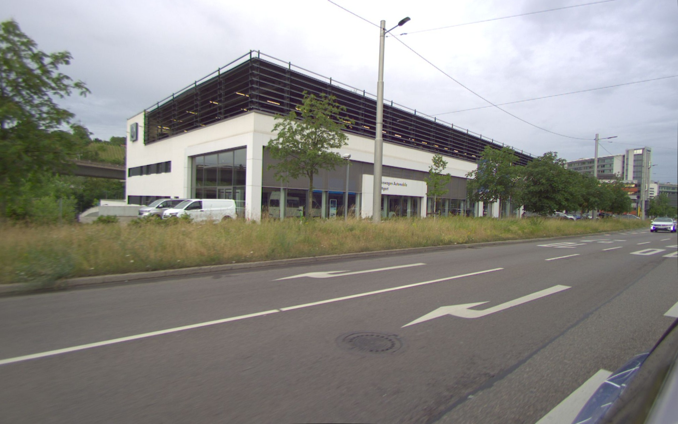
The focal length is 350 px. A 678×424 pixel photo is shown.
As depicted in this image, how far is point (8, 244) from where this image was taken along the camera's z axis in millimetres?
7305

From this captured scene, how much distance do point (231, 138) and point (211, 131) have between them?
4.69 meters

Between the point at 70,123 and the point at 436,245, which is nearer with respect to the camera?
the point at 70,123

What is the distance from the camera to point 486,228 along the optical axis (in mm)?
19556

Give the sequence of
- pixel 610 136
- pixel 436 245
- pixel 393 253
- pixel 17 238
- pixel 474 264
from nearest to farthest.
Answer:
1. pixel 17 238
2. pixel 474 264
3. pixel 393 253
4. pixel 436 245
5. pixel 610 136

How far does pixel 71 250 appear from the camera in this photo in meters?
7.57

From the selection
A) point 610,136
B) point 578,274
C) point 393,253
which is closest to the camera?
point 578,274

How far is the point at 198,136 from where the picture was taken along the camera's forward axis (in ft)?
111

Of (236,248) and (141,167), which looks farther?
(141,167)

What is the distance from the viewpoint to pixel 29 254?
703 centimetres

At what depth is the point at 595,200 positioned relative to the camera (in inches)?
1590

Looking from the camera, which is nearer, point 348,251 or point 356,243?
point 348,251

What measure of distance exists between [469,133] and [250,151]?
37.5 m

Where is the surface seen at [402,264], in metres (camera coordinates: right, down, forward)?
(1.90, 1.50, 9.73)

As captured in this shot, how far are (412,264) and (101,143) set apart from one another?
29.6 feet

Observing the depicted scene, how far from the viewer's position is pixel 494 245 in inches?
630

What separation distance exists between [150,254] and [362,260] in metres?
5.64

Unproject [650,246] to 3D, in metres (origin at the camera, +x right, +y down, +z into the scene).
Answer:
(14.90, 1.76, 16.52)

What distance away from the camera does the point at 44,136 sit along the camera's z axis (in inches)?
359

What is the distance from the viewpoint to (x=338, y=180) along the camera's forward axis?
32.9m

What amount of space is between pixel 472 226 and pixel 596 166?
3655 centimetres

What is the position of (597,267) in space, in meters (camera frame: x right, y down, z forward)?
(7.31, 1.59, 9.75)

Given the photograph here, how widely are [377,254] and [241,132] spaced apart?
19804mm
